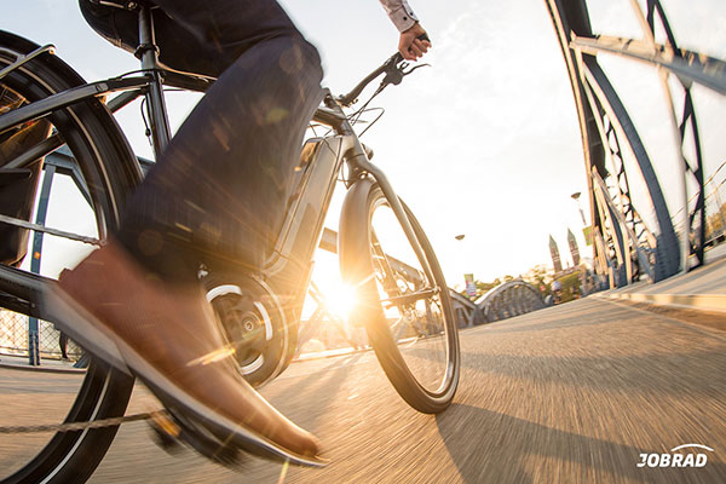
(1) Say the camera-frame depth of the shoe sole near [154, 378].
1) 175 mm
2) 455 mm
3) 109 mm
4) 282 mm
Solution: 2
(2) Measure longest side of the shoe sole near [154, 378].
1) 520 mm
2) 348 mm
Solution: 2
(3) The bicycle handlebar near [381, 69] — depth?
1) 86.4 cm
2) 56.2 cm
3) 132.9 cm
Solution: 3
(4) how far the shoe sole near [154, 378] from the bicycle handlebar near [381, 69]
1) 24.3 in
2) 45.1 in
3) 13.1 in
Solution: 2
